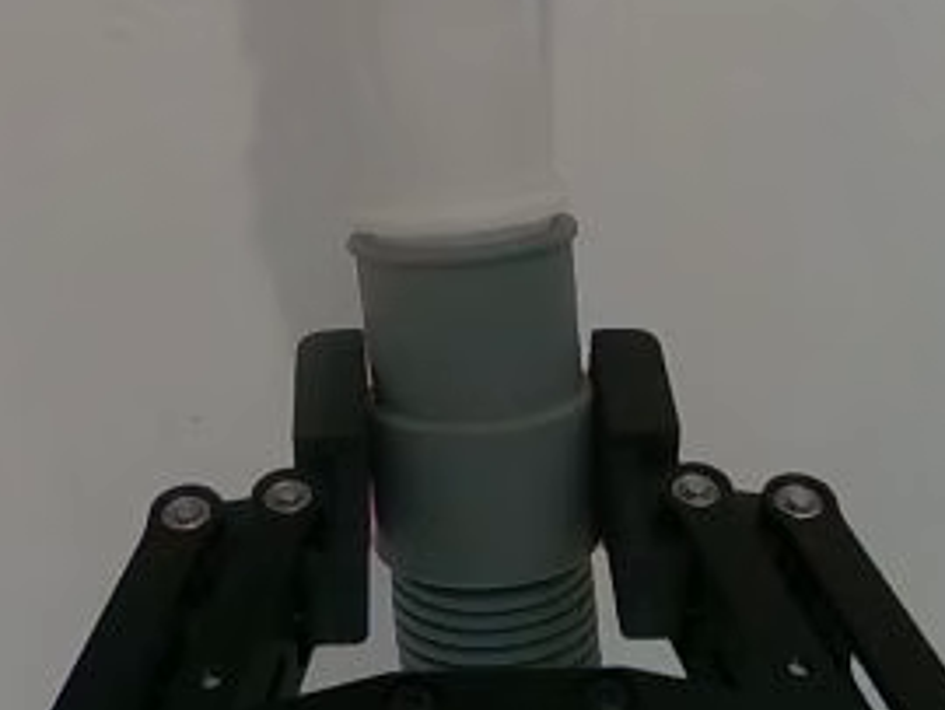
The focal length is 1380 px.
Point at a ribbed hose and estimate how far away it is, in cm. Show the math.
Location: (530, 620)
Endpoints: (395, 629), (598, 614)
Span in pixels = √((598 - 395)² + (629 - 614)²) = 204 px
Real span ≈ 2.3 cm
Depth = focal length × real span / span in pixels = 1380 × 2.3 / 204 = 15.6 cm
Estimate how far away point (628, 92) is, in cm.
23.2
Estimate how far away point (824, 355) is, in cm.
22.1
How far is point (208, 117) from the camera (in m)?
0.24
